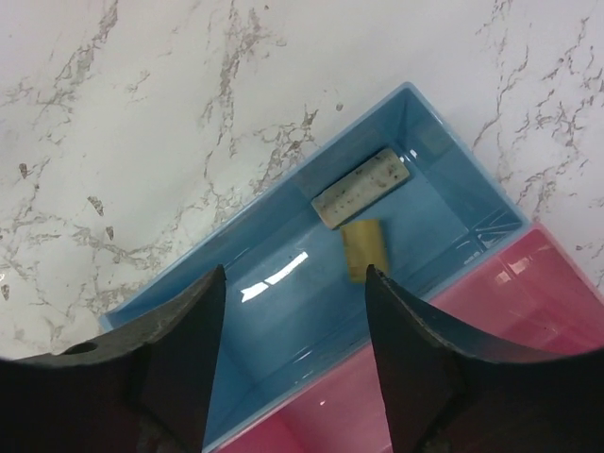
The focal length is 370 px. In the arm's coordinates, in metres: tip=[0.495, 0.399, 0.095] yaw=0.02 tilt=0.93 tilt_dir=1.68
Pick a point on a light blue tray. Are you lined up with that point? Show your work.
Light blue tray: pixel (294, 316)
Where the gripper would land if lowered vertically: (310, 269)
Offset right in the image ~ -0.010 m
Offset up in the image ~ -0.028 m
Image right, in the arm's axes = (cos(yaw), sin(yaw)) = (cos(0.02), sin(0.02)) = (1.000, 0.020)
Image up, in the arm's axes = (-sin(yaw), cos(yaw)) = (-0.020, 1.000)
Move = offset right * image right + offset up * image up = -0.010 * (1.000, 0.020) + (-0.028) * (-0.020, 1.000) = (-0.009, -0.028) m
New position = tip + move = (0.495, 0.399) + (-0.009, -0.028) = (0.486, 0.371) m
Length of the move = sqrt((-0.009)**2 + (-0.028)**2) = 0.029 m
Lined up (within 0.02 m)? 0.029 >= 0.02, so no
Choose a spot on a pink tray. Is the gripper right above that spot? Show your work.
Pink tray: pixel (527, 296)
Where the gripper would land if lowered vertically: (310, 269)
Offset right in the image ~ 0.120 m
Offset up in the image ~ -0.014 m
Image right, in the arm's axes = (cos(yaw), sin(yaw)) = (cos(0.02), sin(0.02)) = (1.000, 0.020)
Image up, in the arm's axes = (-sin(yaw), cos(yaw)) = (-0.020, 1.000)
Move = offset right * image right + offset up * image up = 0.120 * (1.000, 0.020) + (-0.014) * (-0.020, 1.000) = (0.120, -0.012) m
New position = tip + move = (0.495, 0.399) + (0.120, -0.012) = (0.615, 0.387) m
Length of the move = sqrt(0.120**2 + (-0.012)**2) = 0.121 m
Lined up (within 0.02 m)? 0.121 >= 0.02, so no
